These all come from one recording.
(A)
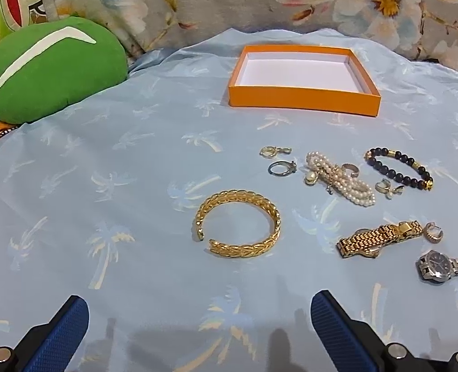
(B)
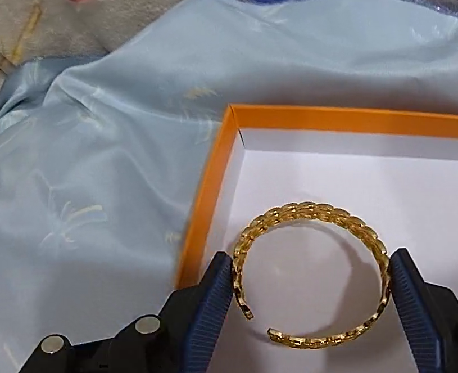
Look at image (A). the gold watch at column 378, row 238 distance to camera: 16.6 cm.
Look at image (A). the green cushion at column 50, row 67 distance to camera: 43.8 cm.
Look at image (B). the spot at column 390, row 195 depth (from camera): 14.5 cm.
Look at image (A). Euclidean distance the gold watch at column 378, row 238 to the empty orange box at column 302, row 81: 32.8 cm.
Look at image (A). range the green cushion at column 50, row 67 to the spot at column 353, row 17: 64.8 cm.
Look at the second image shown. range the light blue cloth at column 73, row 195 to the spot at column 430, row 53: 20.7 cm.
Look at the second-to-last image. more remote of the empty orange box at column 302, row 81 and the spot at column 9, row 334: The empty orange box at column 302, row 81.
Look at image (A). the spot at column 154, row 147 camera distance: 29.1 cm.
